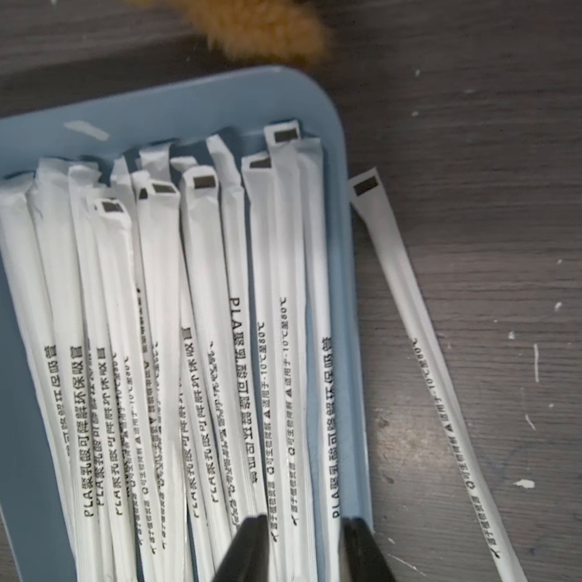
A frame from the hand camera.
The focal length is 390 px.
### How far should the end effector advance along its axis to be level with the blue-grey storage box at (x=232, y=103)? I need it in centimetres. Roughly is fine.
approx. 10 cm

### Which way must you shift to be aligned with the blue-grey storage box: left or right?
left

### need the TCP aimed at the blue-grey storage box, camera frame up or down?
up

